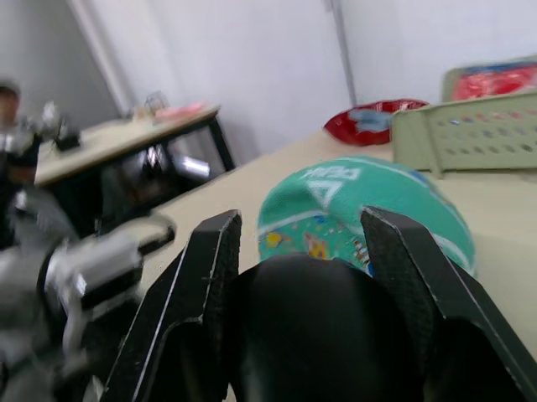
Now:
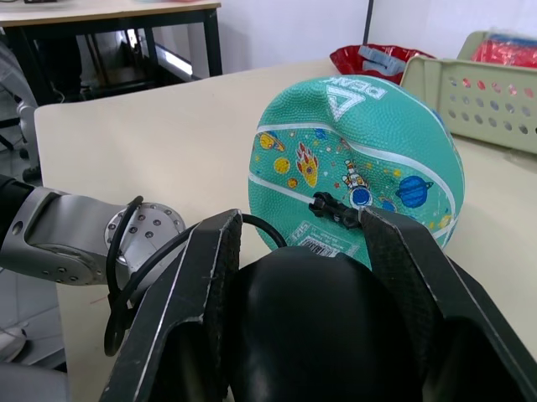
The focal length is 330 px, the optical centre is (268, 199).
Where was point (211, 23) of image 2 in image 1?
[214, 127]
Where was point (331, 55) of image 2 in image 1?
[325, 127]
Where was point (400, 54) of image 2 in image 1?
[388, 108]
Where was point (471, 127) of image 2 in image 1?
[474, 159]
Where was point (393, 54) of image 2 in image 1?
[382, 109]
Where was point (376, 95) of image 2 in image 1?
[352, 176]
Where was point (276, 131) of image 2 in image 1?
[279, 228]
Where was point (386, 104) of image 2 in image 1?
[364, 182]
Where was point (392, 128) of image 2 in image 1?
[378, 202]
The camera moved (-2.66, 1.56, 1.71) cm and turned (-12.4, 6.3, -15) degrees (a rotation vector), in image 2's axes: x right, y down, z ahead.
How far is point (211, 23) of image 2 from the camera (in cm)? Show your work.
In image 1: (214, 127)
Lens distortion: small
With the camera's turn undone = (214, 127) rotated by (12.4, -6.3, 15) degrees = (203, 27)
Disparity in x = 203 − 211 = -8 px, too small to triangulate
Depth by eye ≈ 133.4 cm
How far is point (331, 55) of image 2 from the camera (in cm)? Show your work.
In image 1: (325, 127)
Lens distortion: small
With the camera's turn undone = (325, 127) rotated by (12.4, -6.3, 15) degrees = (318, 64)
Disparity in x = 318 − 331 = -13 px
Pixels from centre = 318 − 268 = 50 px
Depth = (focal length × move right − pixels from centre × move ahead) / disparity = (330 × (-2.66) − 50 × 1.71) / (-13) = (-877.8 − 85.5) / (-13) = -963.3 / (-13) = 74.1 cm
